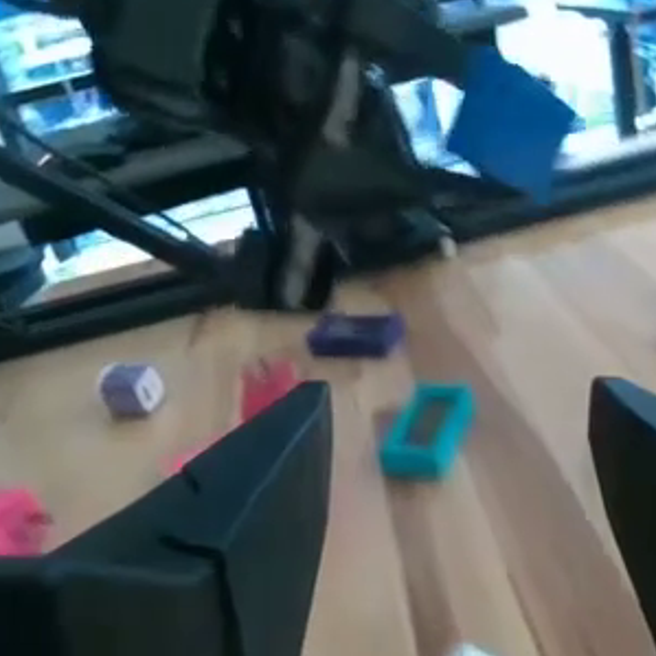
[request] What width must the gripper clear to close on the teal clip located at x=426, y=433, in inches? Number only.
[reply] 1.6
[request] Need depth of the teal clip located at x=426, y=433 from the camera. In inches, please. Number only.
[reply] 15.2
